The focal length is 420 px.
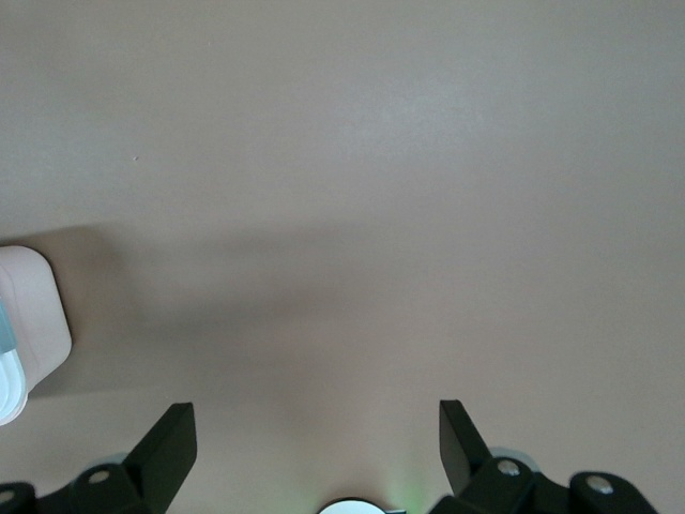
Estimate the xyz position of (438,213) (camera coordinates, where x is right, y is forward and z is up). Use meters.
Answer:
(0.135, 0.599, 0.065)

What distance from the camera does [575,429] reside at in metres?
0.673

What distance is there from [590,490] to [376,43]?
22.38 inches

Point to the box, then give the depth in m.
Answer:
(32,317), 0.547 m

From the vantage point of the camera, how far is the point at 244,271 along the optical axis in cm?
62.4

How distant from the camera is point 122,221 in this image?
2.002ft

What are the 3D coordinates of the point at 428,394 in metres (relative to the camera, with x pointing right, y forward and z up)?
(0.134, 0.664, -0.218)

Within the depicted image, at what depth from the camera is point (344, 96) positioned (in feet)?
1.854

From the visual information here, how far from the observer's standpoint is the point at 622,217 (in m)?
0.594

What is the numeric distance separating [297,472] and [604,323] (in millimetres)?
553

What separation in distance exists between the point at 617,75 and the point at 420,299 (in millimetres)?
406

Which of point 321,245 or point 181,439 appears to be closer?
point 181,439

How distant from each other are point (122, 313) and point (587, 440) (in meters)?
0.778

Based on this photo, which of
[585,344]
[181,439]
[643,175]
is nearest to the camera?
[181,439]

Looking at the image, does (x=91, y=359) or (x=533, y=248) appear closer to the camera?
(x=533, y=248)

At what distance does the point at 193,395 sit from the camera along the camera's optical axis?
672 millimetres

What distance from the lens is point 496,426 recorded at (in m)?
0.674

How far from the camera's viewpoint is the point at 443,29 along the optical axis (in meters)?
0.543
